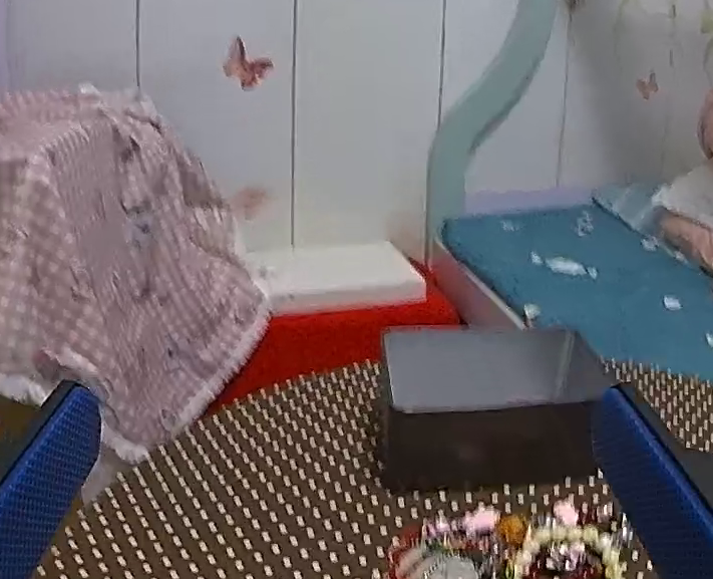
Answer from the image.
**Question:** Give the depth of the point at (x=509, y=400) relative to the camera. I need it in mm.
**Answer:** 350

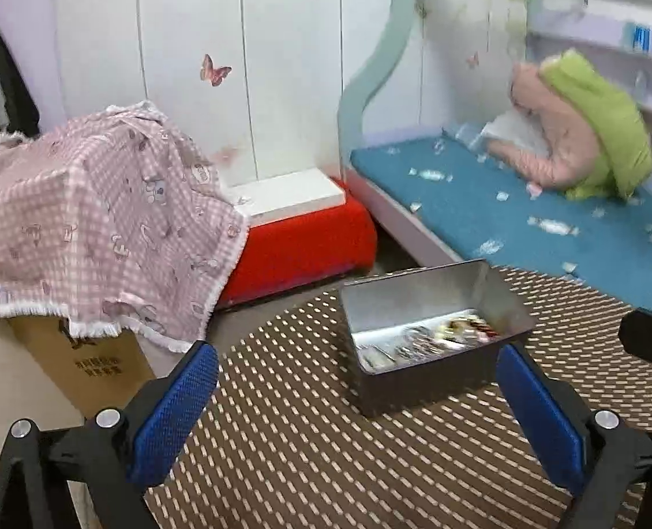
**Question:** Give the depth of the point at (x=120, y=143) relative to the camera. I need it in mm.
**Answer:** 742

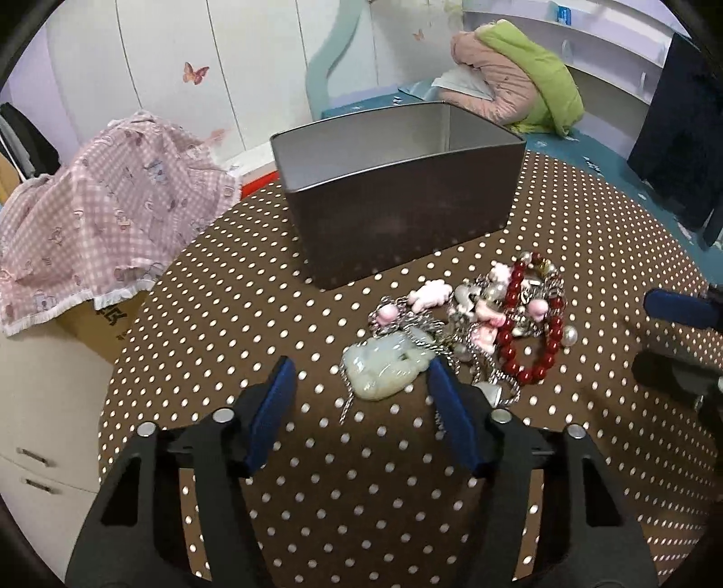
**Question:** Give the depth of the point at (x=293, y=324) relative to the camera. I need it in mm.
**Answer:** 150

